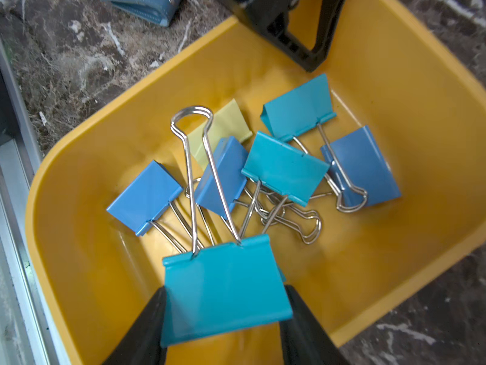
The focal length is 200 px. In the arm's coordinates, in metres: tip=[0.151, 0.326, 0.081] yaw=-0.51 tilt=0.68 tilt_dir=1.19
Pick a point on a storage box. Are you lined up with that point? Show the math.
Storage box: pixel (405, 94)
Spot straight below the gripper: (222, 299)
Offset right in the picture ≈ 0.114 m
Offset up in the picture ≈ 0.111 m
Picture right, in the arm's axes = (cos(yaw), sin(yaw)) = (cos(-0.51), sin(-0.51)) = (0.873, -0.488)
Picture up, in the arm's axes = (-sin(yaw), cos(yaw)) = (0.488, 0.873)
Move = offset right × picture right + offset up × picture up = 0.114 × (0.873, -0.488) + 0.111 × (0.488, 0.873) = (0.154, 0.041) m
Goal = tip + move = (0.151, 0.326) + (0.154, 0.041) = (0.305, 0.367) m
Distance to move = √(0.154² + 0.041²) = 0.159 m
Lined up (within 0.02 m)? 0.159 ≥ 0.02, so no
